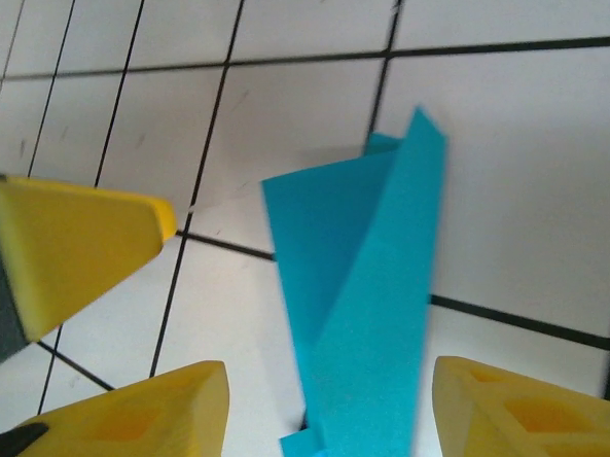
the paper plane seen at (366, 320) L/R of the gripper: right
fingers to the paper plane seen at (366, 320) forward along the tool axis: 37 millimeters
